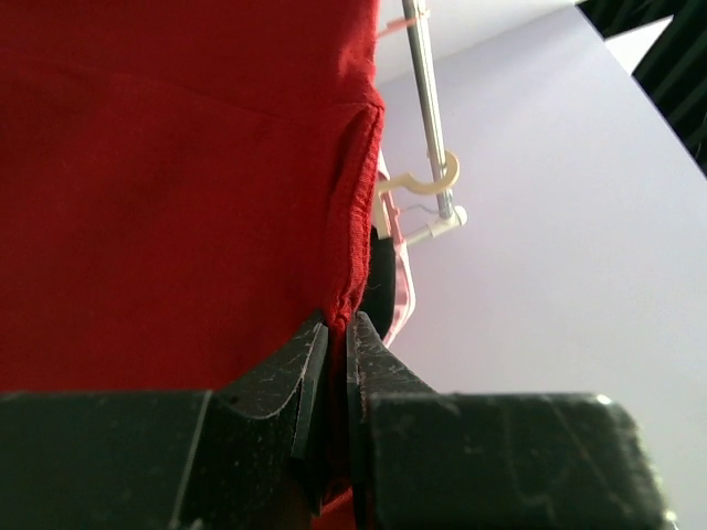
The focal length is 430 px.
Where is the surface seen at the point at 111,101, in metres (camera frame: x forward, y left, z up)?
(0.181, 0.104, 0.072)

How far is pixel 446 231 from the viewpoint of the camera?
74.4 cm

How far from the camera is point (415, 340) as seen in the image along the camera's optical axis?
0.706 metres

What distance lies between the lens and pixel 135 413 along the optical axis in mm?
33

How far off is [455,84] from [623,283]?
0.468 metres

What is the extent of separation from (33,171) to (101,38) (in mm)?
64

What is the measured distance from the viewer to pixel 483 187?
2.485 feet

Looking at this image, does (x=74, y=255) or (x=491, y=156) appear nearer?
(x=74, y=255)

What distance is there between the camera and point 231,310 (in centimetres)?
15.9

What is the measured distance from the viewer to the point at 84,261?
170 millimetres

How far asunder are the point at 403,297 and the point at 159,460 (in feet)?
1.830

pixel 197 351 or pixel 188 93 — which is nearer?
pixel 197 351

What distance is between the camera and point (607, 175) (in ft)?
2.380

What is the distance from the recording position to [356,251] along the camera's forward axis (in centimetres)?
13.8

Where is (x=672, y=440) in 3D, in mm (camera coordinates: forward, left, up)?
(609, -449, -240)

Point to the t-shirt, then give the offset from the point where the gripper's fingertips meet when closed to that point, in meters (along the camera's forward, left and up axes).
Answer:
[166, 188], offset (0.024, 0.071, 0.050)

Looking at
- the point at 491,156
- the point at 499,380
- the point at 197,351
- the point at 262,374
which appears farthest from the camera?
the point at 491,156

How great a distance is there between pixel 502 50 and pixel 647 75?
200.7 cm
